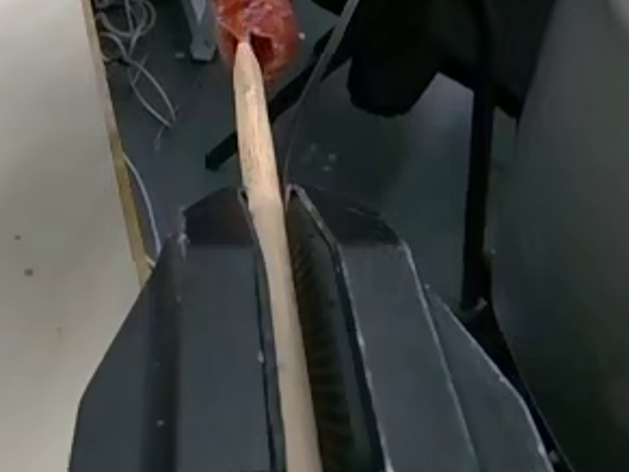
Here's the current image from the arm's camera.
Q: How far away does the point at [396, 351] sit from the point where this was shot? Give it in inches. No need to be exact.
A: 3
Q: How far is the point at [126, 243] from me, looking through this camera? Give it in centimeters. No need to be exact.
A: 35
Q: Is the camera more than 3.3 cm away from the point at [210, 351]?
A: yes
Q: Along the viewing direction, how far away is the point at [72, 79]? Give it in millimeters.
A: 410
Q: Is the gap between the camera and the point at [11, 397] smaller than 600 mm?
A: yes
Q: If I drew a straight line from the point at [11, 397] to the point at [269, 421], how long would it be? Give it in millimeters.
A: 247
